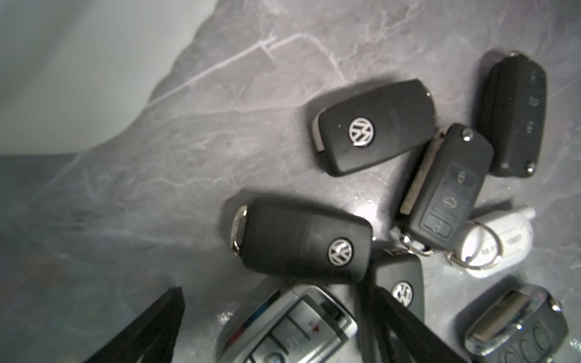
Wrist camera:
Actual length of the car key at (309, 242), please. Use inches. It measures roughly 2.7 in.
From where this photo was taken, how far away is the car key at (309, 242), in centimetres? Roughly 9.4 cm from the viewpoint.
